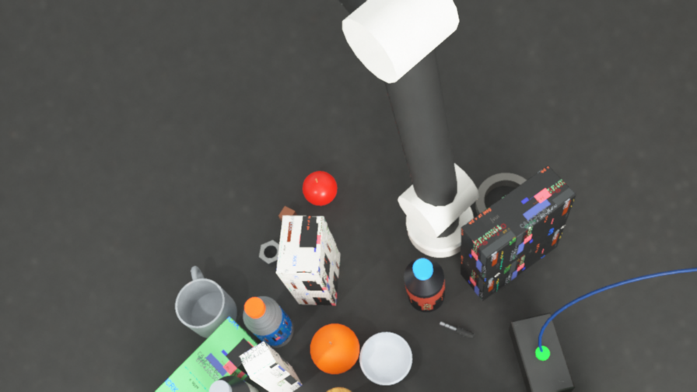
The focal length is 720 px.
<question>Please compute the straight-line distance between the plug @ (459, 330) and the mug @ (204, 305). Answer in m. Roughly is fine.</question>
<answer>0.44 meters</answer>
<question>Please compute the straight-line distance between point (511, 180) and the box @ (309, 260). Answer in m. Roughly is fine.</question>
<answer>0.41 meters</answer>
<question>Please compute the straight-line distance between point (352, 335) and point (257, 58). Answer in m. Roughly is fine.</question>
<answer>0.62 meters</answer>
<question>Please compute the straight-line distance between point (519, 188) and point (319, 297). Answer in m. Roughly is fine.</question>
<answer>0.38 meters</answer>
